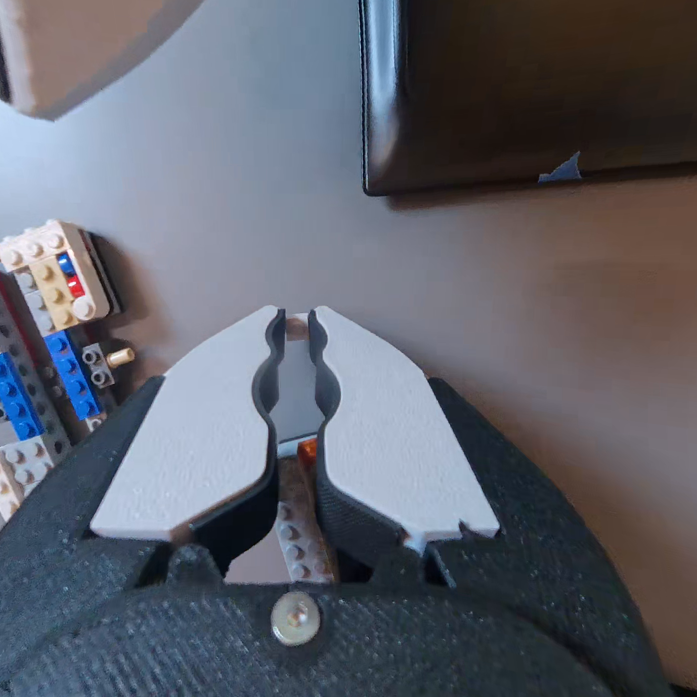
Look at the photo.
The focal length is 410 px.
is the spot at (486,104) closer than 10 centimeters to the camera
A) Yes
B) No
B
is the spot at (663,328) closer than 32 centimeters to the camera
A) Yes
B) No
A
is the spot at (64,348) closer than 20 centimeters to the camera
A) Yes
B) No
A
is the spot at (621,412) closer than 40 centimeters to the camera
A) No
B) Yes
B
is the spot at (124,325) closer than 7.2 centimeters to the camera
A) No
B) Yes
A
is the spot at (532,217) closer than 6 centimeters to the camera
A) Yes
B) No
B
